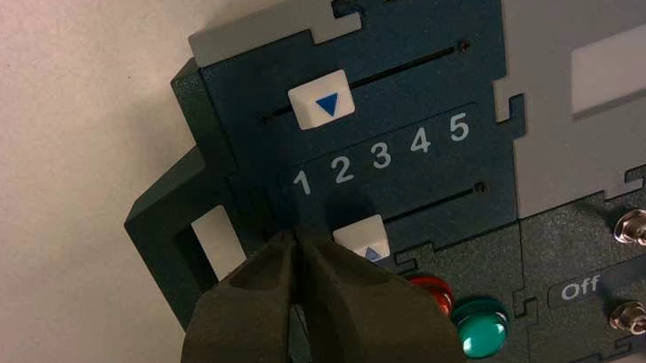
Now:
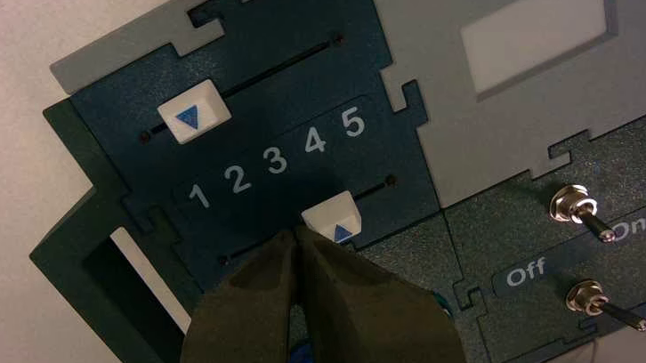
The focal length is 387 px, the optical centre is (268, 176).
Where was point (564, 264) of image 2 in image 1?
[616, 284]
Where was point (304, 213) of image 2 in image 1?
[395, 210]
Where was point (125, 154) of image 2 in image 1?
[241, 133]
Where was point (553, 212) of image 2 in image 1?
[618, 233]
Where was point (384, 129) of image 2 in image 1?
[485, 137]
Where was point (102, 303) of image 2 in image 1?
[185, 279]
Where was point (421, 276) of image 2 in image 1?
[486, 281]
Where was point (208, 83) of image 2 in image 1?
[341, 73]
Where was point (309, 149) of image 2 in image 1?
[414, 148]
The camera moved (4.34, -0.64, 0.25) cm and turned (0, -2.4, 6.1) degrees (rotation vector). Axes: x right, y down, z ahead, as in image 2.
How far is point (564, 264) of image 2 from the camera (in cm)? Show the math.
Match in image 1: (616, 284)
Lens distortion: small
Corrected for the turn = (616, 284) rotated by (0, 2.4, -6.1) degrees = (657, 248)
Shift in x = 657 - 564 = 93 px
Pixels from centre = 657 - 268 = 389 px
Depth = (focal length * move right - pixels from centre * move ahead) / shift = (387 * 4.34 - 389 * 0.25) / 93 = (1679.58 - 97.25) / 93 = 1582.33 / 93 = 17.0 cm
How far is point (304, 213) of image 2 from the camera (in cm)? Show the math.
Match in image 1: (395, 210)
Lens distortion: small
Corrected for the turn = (395, 210) rotated by (0, 2.4, -6.1) degrees = (416, 196)
Shift in x = 416 - 304 = 112 px
Pixels from centre = 416 - 268 = 148 px
Depth = (focal length * move right - pixels from centre * move ahead) / shift = (387 * 4.34 - 148 * 0.25) / 112 = (1679.58 - 37) / 112 = 1642.58 / 112 = 14.7 cm
